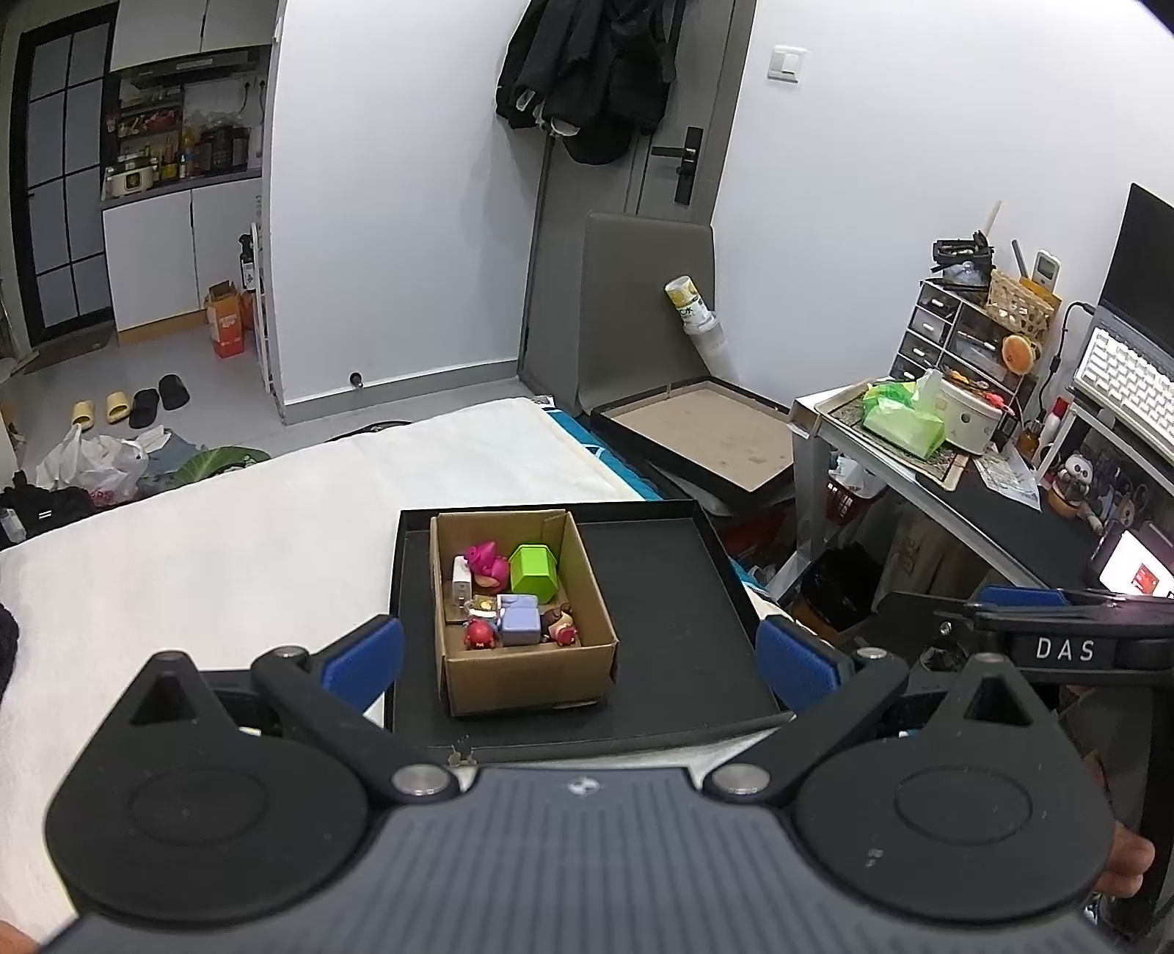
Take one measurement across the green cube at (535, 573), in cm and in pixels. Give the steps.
Actual size ≈ 5.3 cm
Edge pixels: (510, 575), (555, 572)
Apparent size = sqrt((555 - 510)^2 + (575 - 572)^2) = 45 px
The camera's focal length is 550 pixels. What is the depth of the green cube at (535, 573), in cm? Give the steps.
Distance = focal length * actual size / apparent size = 550 * 5.3 / 45 = 64.8 cm
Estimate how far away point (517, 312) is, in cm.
202.9
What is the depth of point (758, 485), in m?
0.932
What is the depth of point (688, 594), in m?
0.685
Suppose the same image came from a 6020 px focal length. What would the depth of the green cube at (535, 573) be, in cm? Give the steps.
Distance = focal length * actual size / apparent size = 6020 * 5.3 / 45 = 709.0 cm
